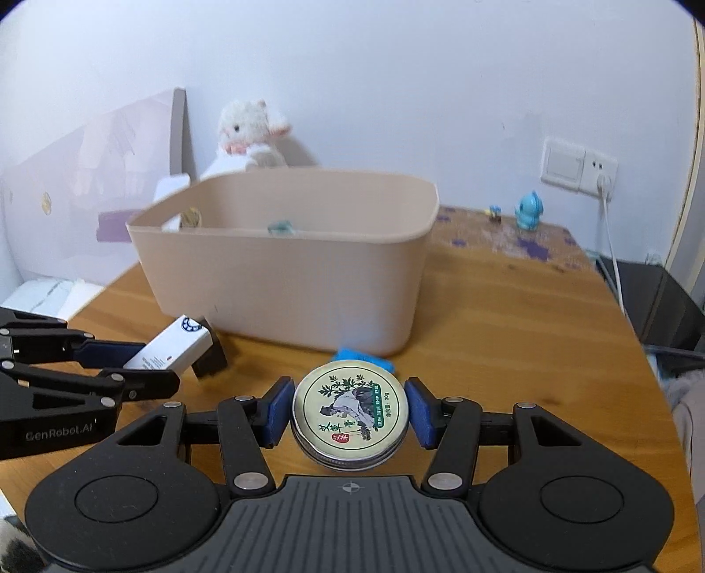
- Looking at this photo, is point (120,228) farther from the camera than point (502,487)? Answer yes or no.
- yes
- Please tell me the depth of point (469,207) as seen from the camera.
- 62 cm
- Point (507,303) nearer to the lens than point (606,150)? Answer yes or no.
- yes
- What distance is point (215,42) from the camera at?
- 50 cm
